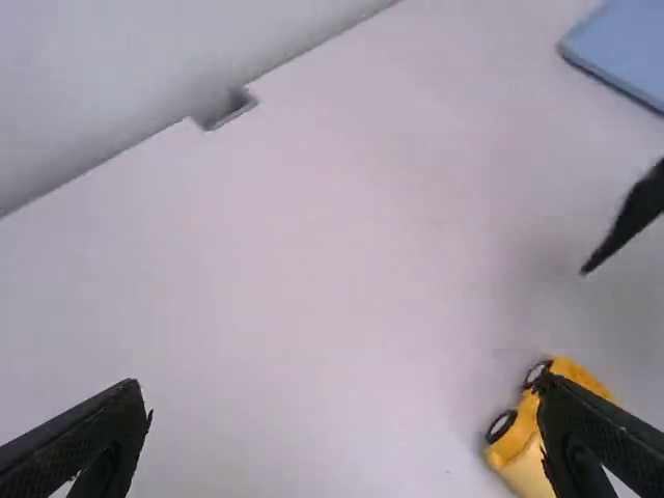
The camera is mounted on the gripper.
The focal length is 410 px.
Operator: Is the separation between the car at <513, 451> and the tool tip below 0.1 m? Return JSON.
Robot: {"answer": false}
